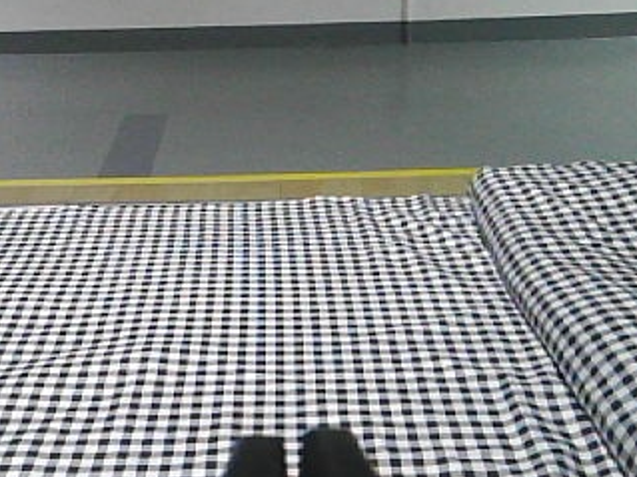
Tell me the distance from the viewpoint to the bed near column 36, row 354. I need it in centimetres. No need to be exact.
107 centimetres
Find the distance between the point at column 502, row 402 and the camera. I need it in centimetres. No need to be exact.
97 centimetres
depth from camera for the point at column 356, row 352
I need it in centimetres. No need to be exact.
107 centimetres
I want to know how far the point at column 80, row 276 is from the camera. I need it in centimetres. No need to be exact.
125 centimetres
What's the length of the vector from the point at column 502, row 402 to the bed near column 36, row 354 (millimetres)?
495 millimetres
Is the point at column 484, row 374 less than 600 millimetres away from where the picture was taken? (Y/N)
N
